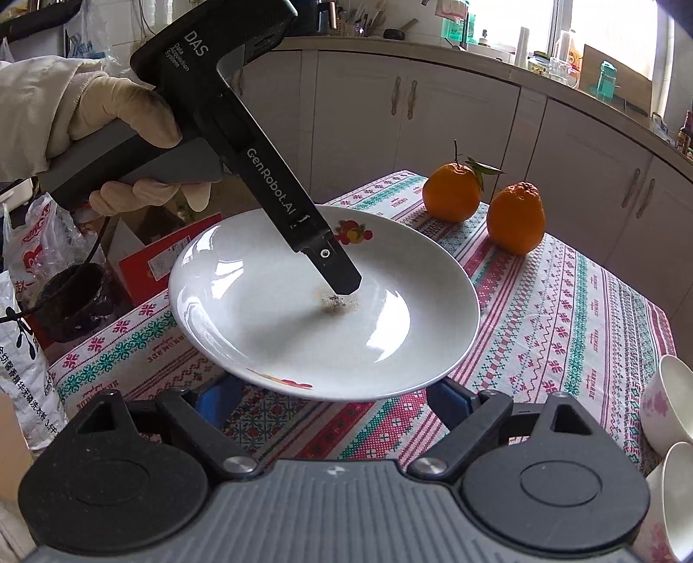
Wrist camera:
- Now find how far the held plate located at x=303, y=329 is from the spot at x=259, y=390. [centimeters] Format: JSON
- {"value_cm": 7.5}
